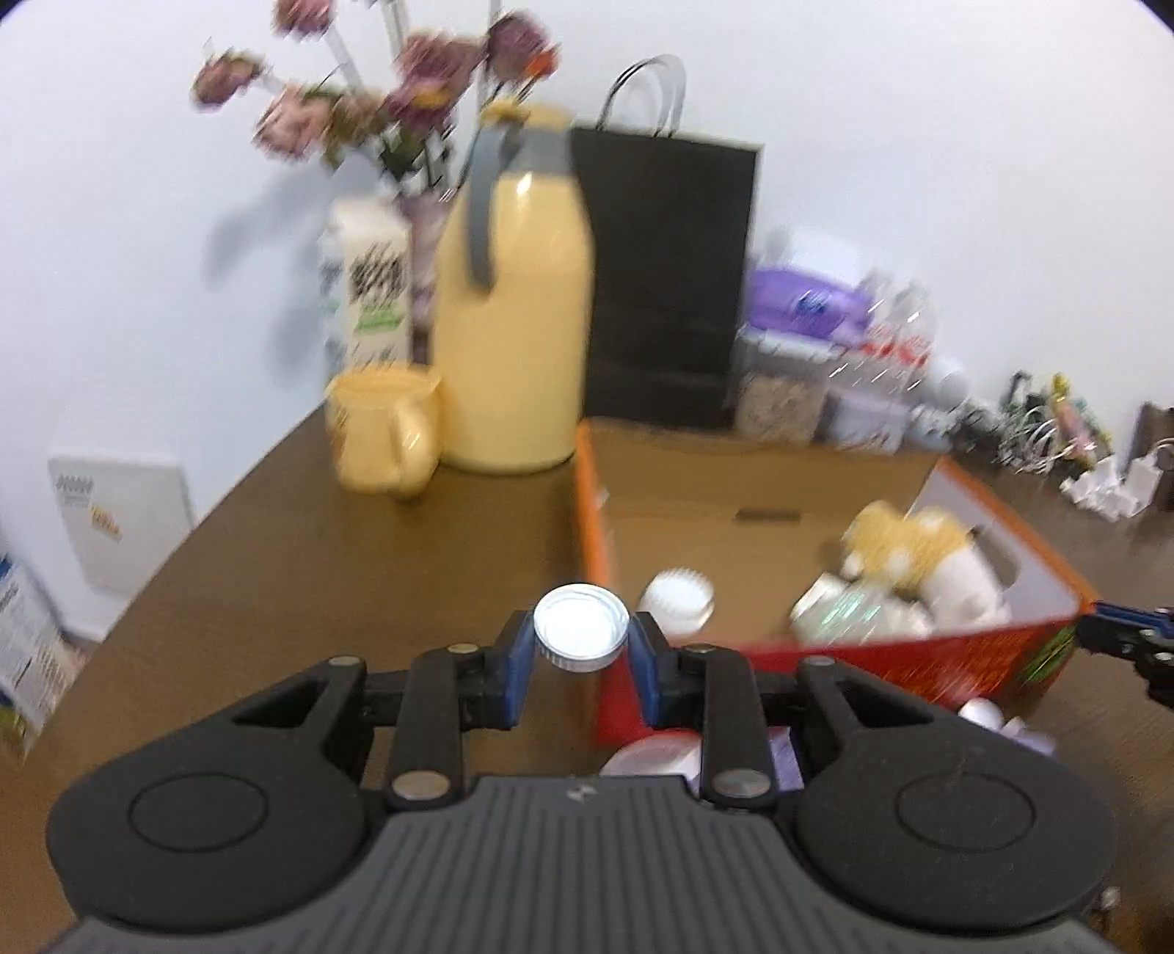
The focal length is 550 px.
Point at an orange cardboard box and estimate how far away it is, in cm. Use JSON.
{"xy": [591, 529], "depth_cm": 26.2}
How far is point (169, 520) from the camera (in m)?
0.771
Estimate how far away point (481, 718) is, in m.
0.098
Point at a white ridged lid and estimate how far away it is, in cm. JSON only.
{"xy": [679, 599], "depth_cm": 30.7}
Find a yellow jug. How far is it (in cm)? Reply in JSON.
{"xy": [514, 323], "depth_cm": 41.5}
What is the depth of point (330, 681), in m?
0.086
